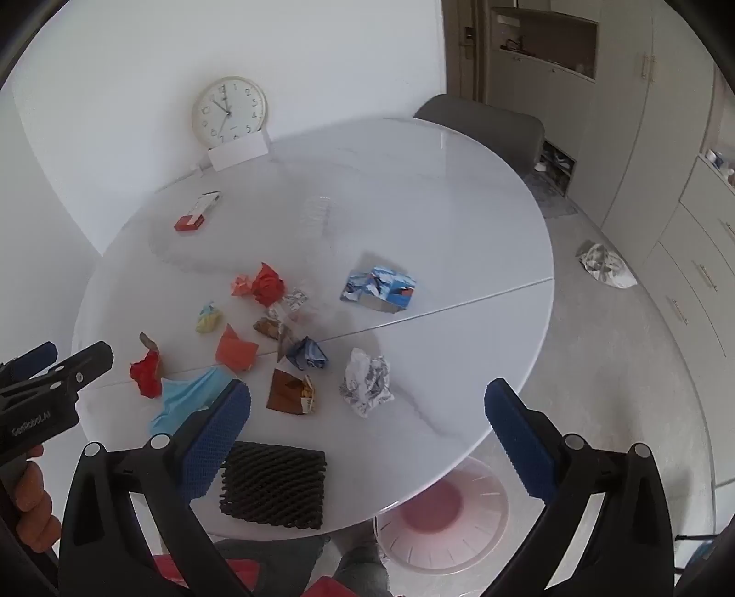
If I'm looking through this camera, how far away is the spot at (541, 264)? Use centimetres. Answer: That's 39.3 cm.
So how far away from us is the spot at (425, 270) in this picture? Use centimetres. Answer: It's about 41.3 cm away.
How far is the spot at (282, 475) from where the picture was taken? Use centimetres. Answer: About 25.5 cm.
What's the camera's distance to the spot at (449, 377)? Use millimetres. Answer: The spot at (449, 377) sits about 316 mm away.
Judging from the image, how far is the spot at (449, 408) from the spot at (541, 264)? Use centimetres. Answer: 28.0 cm
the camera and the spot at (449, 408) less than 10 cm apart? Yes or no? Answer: no
